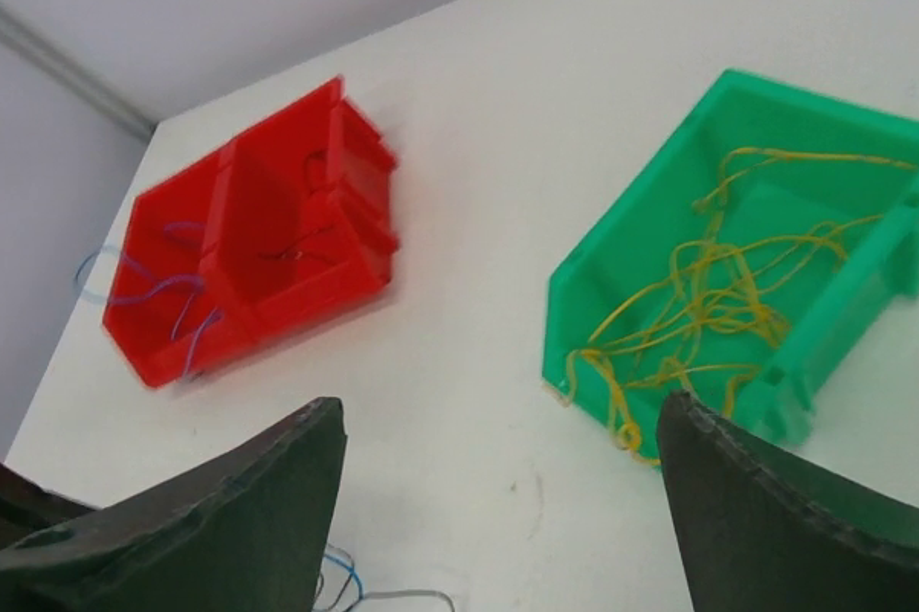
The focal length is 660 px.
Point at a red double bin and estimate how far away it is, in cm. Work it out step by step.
Pixel: (260, 244)
Edge pixels: (107, 330), (396, 163)
Apparent size = √((396 - 107)² + (330 - 163)²) = 334 px
Physical size ≈ 27.2 cm
Depth = focal length × physical size / apparent size = 660 × 27.2 / 334 = 53.7 cm
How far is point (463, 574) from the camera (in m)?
0.368
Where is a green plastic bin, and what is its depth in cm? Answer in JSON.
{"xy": [754, 112], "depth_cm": 33.0}
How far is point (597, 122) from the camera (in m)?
0.472
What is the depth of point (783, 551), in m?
0.083
